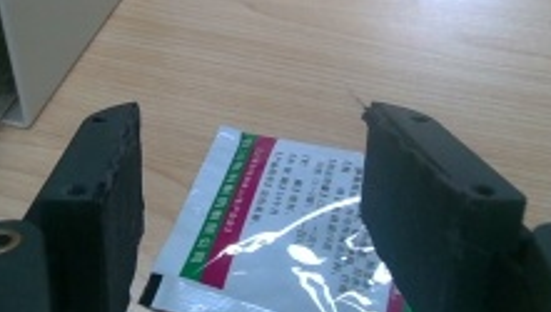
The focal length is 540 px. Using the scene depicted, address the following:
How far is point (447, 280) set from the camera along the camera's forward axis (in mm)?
79

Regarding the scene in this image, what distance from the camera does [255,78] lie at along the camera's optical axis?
215mm

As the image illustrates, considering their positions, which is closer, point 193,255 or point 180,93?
point 193,255

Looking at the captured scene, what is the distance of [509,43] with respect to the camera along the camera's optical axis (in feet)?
0.758

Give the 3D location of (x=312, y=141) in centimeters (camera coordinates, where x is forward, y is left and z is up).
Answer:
(19.6, -1.3, 0.6)

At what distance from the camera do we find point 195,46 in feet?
0.745

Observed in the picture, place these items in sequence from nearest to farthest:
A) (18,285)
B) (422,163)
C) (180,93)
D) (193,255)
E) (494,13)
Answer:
1. (18,285)
2. (422,163)
3. (193,255)
4. (180,93)
5. (494,13)

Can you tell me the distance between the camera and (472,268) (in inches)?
3.05

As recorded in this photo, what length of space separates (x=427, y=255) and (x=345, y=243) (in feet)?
0.268

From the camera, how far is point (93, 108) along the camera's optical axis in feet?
0.666

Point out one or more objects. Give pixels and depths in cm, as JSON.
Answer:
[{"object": "bench", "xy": [455, 3], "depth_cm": 24.7}, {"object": "flat foil sachet", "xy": [292, 258], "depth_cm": 16.1}]

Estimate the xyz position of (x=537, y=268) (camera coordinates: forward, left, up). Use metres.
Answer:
(0.071, -0.031, -0.013)

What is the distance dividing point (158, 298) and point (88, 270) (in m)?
0.088

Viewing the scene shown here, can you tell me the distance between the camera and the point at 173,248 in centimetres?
16.5

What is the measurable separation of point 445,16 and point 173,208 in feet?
0.482

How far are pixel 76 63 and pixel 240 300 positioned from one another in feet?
0.414

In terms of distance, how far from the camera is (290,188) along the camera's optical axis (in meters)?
0.174
